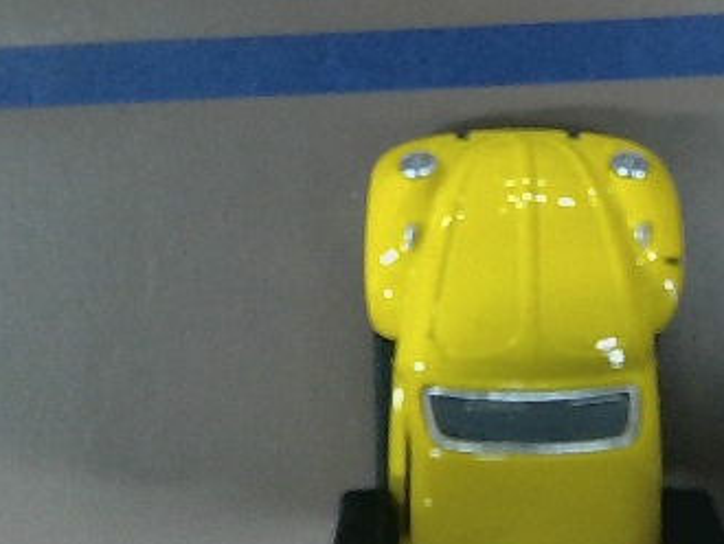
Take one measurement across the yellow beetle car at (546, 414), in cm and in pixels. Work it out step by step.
True size ≈ 3.9 cm
Endpoints: (389, 414), (659, 414)
Apparent size = 659 - 389 = 270 px
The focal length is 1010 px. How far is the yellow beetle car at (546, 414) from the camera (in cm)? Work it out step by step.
Depth = focal length · true size / apparent size = 1010 · 3.9 / 270 = 14.6 cm
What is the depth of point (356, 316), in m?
0.173
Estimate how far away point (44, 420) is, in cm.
17.4
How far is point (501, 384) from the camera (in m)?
0.143
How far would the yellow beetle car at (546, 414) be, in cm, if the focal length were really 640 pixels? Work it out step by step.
Depth = focal length · true size / apparent size = 640 · 3.9 / 270 = 9.2 cm
